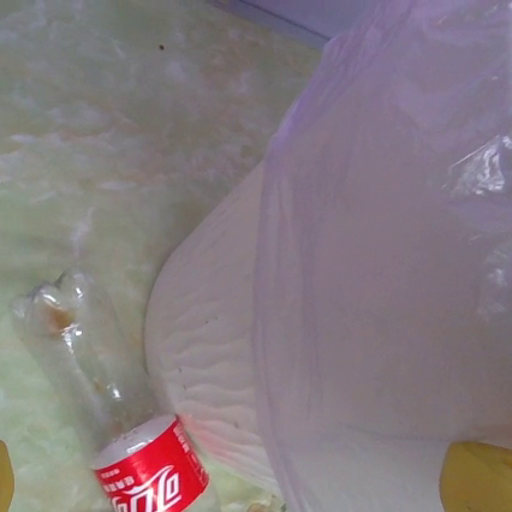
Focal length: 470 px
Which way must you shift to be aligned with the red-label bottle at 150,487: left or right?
Left, I think.
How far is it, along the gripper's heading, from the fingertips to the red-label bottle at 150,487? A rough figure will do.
Roughly 4 inches.
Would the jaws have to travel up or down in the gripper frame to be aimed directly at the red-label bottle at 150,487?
You'd move down.
